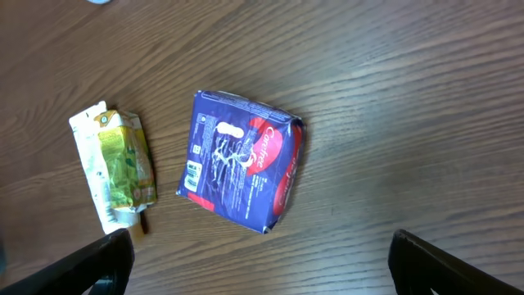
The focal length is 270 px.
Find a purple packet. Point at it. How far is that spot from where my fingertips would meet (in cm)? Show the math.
Where the fingertips would meet: pixel (259, 244), depth ≈ 9.5 cm
Purple packet: pixel (246, 135), depth ≈ 26.5 cm
Forward = object depth - fingertip depth = 26.5 - 9.5 = 17.0 cm
Right of the fingertips ≈ -1.2 cm
Down from the fingertips ≈ -4.6 cm
Total distance = √(forward² + right² + down²) = √(17.0² + (-1.2)² + (-4.6)²) = 17.7 cm
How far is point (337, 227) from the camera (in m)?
0.300
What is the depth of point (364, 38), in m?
0.272
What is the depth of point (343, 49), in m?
0.281
